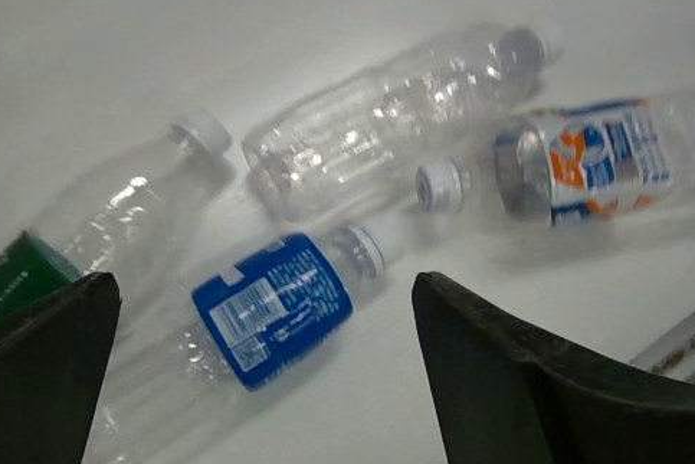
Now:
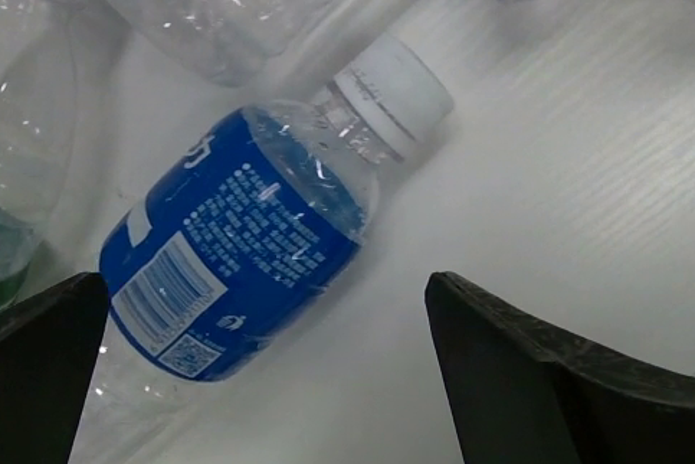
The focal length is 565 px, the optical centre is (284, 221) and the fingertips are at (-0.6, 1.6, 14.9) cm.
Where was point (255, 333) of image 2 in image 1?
[290, 349]
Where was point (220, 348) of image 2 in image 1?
[269, 352]
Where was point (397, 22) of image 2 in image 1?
[371, 217]
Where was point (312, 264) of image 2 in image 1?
[332, 310]
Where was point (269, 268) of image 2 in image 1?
[311, 305]
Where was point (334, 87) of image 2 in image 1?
[347, 232]
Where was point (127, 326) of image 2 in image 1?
[217, 326]
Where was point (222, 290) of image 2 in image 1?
[284, 312]
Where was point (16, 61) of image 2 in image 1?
[164, 177]
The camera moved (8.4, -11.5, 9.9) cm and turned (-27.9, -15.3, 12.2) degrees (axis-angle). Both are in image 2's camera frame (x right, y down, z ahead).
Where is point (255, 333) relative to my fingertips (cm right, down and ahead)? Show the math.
Same point in image 1: (290, 349)
Lens distortion: small
With the camera's turn undone = (290, 349) rotated by (27.9, 15.3, -12.2) degrees = (446, 46)
Shift in y = 46 − 333 = -287 px
Pixels from centre = 46 − 221 = -175 px
Depth = (focal length × move down − pixels from centre × move ahead) / shift = (565 × (-11.5) − (-175) × 9.9) / (-287) = (-6497.5 − (-1732.5)) / (-287) = -4765 / (-287) = 16.6 cm
Right of the camera = (x − centre x) × depth / focal length = (255 − 284) × 16.6 / 565 = -0.9 cm
Down from the camera = (y − centre y) × depth / focal length = (333 − 221) × 16.6 / 565 = 3.3 cm
From the fingertips = (right, down, depth) − fingertips = (-0.9, 3.3, 16.6) − (-0.6, 1.6, 14.9) = (-0.3, 1.7, 1.7) cm
Is that point where the fingertips would close? no
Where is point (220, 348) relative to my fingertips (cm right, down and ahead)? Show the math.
Same point in image 1: (269, 352)
Lens distortion: small
With the camera's turn undone = (269, 352) rotated by (27.9, 15.3, -12.2) degrees = (424, 54)
Shift in y = 54 − 348 = -294 px
Pixels from centre = 54 − 221 = -167 px
Depth = (focal length × move down − pixels from centre × move ahead) / shift = (565 × (-11.5) − (-167) × 9.9) / (-294) = (-6497.5 − (-1653.3)) / (-294) = -4844.2 / (-294) = 16.5 cm
Right of the camera = (x − centre x) × depth / focal length = (220 − 284) × 16.5 / 565 = -1.9 cm
Down from the camera = (y − centre y) × depth / focal length = (348 − 221) × 16.5 / 565 = 3.7 cm
From the fingertips = (right, down, depth) − fingertips = (-1.9, 3.7, 16.5) − (-0.6, 1.6, 14.9) = (-1.3, 2.1, 1.6) cm
Is that point where the fingertips would close? no
